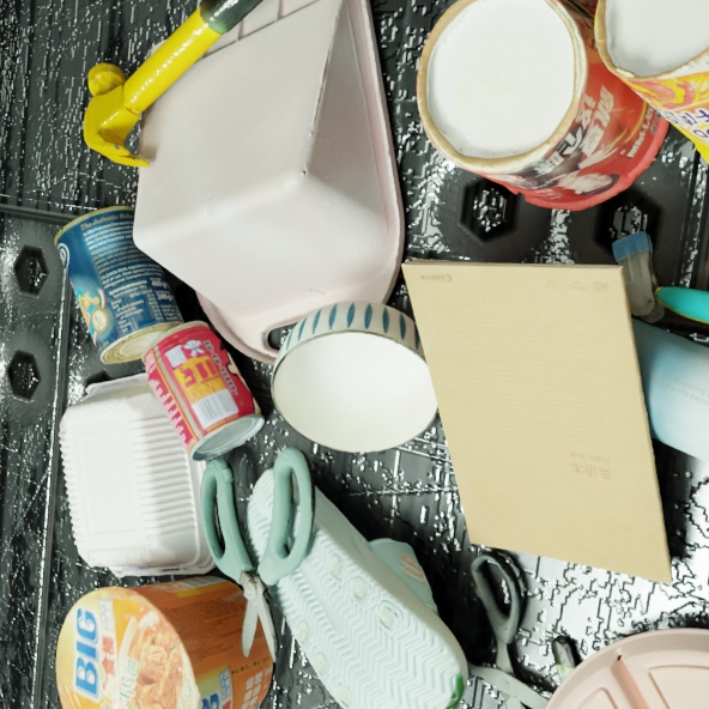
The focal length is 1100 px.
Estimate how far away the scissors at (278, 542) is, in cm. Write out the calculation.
Edges: (219, 458), (248, 654)
True span across the view: about 14.9 cm
Apparent span = sqrt((248 - 219)^2 + (654 - 458)^2) = 198 px
Distance from the camera = focal length * true span / apparent span = 1100 * 14.9 / 198 = 82.8 cm
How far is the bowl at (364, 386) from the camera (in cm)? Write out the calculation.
Edges: (270, 385), (433, 386)
True span across the view: about 11.4 cm
Apparent span = sqrt((433 - 270)^2 + (386 - 385)^2) = 163 px
Distance from the camera = focal length * true span / apparent span = 1100 * 11.4 / 163 = 76.9 cm
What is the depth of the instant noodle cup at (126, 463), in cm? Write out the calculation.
Edges: (139, 373), (138, 577)
True span across the view: about 17.1 cm
Apparent span = sqrt((139 - 138)^2 + (577 - 373)^2) = 204 px
Distance from the camera = focal length * true span / apparent span = 1100 * 17.1 / 204 = 92.2 cm
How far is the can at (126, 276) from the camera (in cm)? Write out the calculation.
Edges: (78, 216), (140, 359)
True span across the view: about 12.8 cm
Apparent span = sqrt((140 - 78)^2 + (359 - 216)^2) = 156 px
Distance from the camera = focal length * true span / apparent span = 1100 * 12.8 / 156 = 90.3 cm
